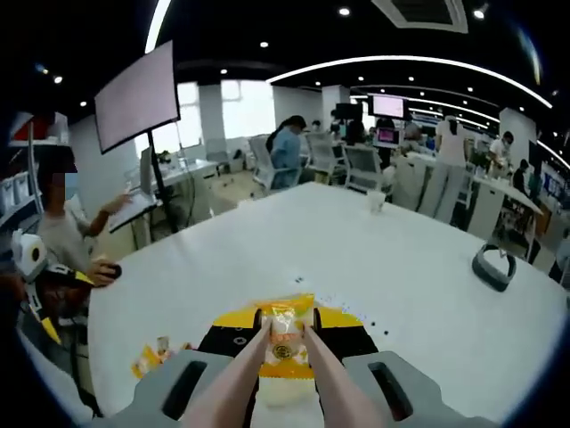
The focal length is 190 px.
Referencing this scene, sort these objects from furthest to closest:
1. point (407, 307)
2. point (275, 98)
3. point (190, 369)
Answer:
point (275, 98), point (407, 307), point (190, 369)

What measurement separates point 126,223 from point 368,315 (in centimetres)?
87.7

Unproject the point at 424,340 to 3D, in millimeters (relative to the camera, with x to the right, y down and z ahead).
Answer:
(259, 227, 234)

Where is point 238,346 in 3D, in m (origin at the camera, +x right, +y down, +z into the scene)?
(-0.021, 0.052, 0.064)

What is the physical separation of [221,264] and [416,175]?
2.344m

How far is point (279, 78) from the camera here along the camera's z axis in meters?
4.176

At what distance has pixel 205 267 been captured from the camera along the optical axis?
0.470 m

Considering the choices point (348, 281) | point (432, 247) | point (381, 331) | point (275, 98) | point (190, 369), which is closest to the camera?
point (190, 369)

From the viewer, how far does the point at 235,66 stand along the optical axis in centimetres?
308.3

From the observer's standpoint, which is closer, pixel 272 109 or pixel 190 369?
pixel 190 369

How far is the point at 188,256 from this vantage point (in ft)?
1.694

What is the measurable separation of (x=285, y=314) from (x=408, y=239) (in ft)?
1.860

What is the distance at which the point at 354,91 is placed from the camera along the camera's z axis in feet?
16.173

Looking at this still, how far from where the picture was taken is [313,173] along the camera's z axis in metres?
2.328

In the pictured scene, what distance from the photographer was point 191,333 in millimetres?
292

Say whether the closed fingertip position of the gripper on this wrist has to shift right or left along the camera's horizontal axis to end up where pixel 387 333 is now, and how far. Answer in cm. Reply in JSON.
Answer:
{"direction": "right", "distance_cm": 17.4}

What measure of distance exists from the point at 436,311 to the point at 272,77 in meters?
5.976

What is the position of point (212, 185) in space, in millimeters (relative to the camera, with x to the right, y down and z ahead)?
(-1692, -801, 3912)

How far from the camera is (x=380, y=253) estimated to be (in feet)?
1.583

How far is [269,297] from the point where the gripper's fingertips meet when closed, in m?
0.281

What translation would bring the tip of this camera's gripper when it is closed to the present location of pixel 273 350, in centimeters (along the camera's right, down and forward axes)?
(-2.1, 3.1, -2.3)

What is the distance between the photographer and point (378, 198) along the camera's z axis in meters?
0.656

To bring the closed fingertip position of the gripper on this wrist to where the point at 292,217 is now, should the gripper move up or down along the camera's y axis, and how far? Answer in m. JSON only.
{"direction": "up", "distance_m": 0.070}

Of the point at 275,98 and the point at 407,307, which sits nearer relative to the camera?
the point at 407,307

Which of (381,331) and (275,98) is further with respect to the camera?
(275,98)

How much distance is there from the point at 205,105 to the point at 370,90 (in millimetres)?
5051
